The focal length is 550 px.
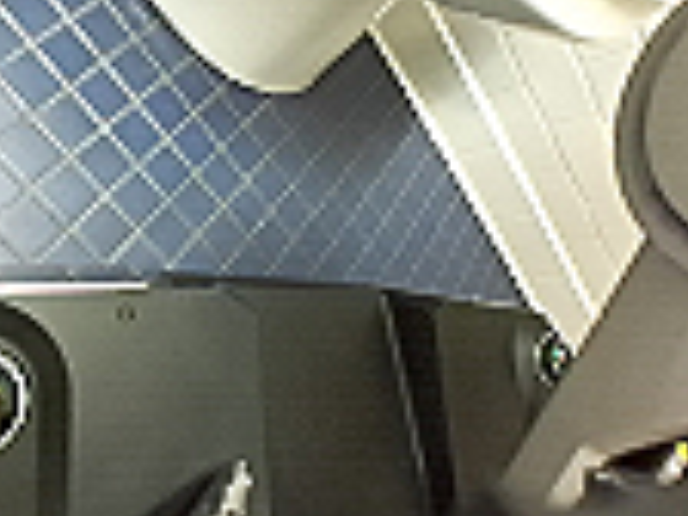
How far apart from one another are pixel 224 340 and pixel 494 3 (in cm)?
33.4

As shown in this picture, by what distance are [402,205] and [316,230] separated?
188mm

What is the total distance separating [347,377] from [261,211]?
0.30m

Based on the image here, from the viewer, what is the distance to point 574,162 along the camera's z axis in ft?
2.90

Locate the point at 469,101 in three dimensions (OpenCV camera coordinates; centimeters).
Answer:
(19.7, -24.7, 89.4)

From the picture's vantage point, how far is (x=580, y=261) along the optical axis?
100.7 cm

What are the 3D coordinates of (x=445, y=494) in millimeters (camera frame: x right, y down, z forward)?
(88, 206, 480)

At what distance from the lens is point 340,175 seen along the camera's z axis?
2.614 feet

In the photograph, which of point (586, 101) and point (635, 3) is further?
point (586, 101)

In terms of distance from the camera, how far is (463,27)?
822mm

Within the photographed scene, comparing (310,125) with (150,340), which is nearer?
(150,340)

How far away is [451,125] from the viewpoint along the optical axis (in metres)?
0.94

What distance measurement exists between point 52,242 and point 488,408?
1.477 feet

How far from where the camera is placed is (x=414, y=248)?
89.1cm

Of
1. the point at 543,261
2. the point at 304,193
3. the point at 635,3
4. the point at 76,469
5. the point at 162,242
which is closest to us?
the point at 76,469

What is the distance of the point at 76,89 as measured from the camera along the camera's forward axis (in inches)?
21.86

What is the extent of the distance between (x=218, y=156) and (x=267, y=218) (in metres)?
0.10

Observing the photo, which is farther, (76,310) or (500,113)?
(500,113)

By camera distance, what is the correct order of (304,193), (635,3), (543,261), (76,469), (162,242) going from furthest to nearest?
(543,261) → (304,193) → (162,242) → (635,3) → (76,469)

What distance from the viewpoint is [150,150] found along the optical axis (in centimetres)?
60.3

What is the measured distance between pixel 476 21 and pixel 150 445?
0.74 m

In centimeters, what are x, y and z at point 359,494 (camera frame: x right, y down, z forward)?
(1.2, 18.8, 43.3)

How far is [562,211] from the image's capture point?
952 mm
